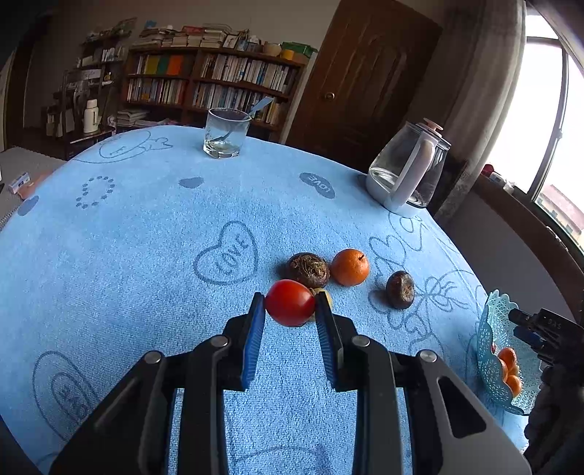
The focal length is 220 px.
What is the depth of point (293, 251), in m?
0.238
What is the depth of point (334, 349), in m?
0.077
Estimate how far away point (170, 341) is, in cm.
12.7
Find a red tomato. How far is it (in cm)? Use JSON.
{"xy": [290, 302], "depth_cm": 11.5}
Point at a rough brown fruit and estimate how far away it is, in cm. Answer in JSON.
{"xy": [307, 269], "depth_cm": 19.8}
